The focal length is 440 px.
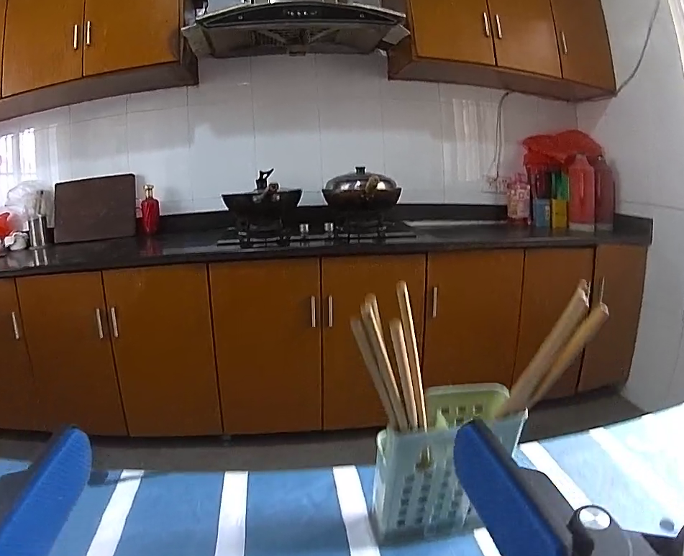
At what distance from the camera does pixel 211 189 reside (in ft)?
6.30

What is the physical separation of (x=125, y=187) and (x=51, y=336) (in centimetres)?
77.3

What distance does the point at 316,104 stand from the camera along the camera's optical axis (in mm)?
1931

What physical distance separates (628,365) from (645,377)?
12.1 centimetres

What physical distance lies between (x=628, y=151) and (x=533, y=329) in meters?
1.06

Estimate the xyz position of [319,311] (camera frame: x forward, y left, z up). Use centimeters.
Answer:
(152.2, 7.6, -11.6)

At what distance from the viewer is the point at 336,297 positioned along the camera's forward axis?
152.0 centimetres

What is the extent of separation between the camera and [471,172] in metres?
2.11

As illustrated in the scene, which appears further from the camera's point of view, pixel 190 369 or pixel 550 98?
pixel 550 98

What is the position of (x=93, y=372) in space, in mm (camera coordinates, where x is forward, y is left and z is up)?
(1423, 911, -348)

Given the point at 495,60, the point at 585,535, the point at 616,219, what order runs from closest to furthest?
the point at 585,535 → the point at 495,60 → the point at 616,219

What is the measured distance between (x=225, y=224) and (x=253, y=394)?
81.9 cm

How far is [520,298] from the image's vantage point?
1.64 meters

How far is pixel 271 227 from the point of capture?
5.580ft

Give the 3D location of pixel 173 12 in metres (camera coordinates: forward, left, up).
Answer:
(1.404, 0.606, 1.049)

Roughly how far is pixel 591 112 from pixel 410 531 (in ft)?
7.81

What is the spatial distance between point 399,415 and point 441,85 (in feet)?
6.66

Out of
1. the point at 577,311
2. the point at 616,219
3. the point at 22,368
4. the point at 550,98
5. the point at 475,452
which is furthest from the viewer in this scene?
the point at 550,98

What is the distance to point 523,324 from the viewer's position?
5.472 ft

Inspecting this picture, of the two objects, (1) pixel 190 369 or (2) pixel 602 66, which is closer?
(1) pixel 190 369

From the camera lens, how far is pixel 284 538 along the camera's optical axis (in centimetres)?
38.7

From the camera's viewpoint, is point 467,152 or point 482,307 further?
point 467,152

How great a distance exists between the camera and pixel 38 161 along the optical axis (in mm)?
1747
